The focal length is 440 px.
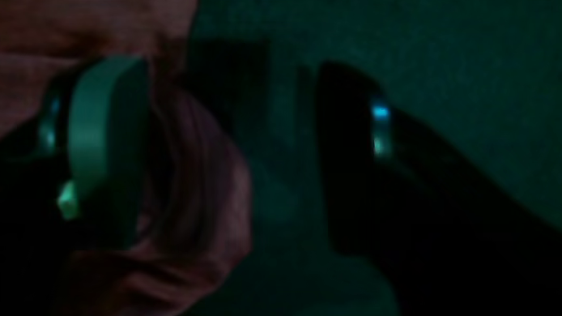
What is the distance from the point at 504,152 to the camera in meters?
0.16

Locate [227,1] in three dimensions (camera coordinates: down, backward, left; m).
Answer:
(-0.050, -0.137, 0.017)

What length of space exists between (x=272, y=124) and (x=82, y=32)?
6.9cm

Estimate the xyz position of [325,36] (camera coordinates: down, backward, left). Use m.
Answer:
(-0.039, -0.144, -0.014)

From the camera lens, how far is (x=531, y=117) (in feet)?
0.52

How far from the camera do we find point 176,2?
0.12m

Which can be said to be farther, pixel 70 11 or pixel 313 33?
pixel 313 33

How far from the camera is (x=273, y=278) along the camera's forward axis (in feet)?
0.57

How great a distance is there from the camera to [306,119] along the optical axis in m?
0.15

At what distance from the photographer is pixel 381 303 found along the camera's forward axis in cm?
18.0

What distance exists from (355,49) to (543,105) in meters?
0.07

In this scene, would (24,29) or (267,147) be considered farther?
(267,147)

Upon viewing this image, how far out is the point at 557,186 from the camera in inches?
6.60

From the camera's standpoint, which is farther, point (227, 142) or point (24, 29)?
point (227, 142)

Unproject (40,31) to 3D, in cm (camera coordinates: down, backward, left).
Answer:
(-3.2, -10.4, 6.1)

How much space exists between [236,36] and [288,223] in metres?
0.07

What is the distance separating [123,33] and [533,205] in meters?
0.15

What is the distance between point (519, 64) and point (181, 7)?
4.31 inches

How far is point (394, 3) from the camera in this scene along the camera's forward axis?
14.2 centimetres

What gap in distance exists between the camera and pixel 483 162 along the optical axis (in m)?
0.16
